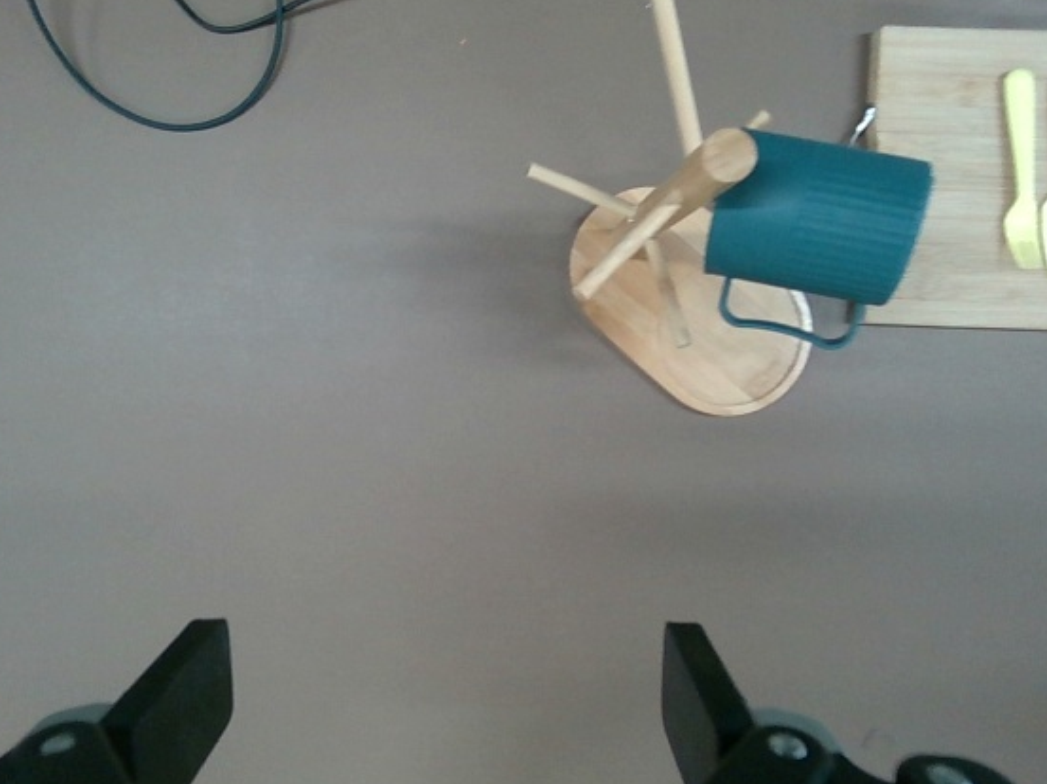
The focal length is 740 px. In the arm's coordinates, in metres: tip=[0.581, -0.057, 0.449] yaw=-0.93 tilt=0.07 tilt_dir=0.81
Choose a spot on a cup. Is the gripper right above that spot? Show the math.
Cup: at (818, 218)
Where the gripper would land: (488, 451)
Offset right in the image ≈ 0.167 m
Offset up in the image ≈ 0.136 m
Image right, in the arm's axes = (cos(yaw), sin(yaw)) = (cos(-0.93), sin(-0.93)) = (0.598, -0.802)
Image up, in the arm's axes = (-sin(yaw), cos(yaw)) = (0.802, 0.598)
Move = offset right · image right + offset up · image up = 0.167 · (0.598, -0.802) + 0.136 · (0.802, 0.598) = (0.209, -0.053) m
New position = tip + move = (0.581, -0.057) + (0.209, -0.053) = (0.790, -0.110) m
Distance to move = √(0.209² + (-0.053)²) = 0.216 m
Lined up (within 0.02 m)? 0.216 ≥ 0.02, so no
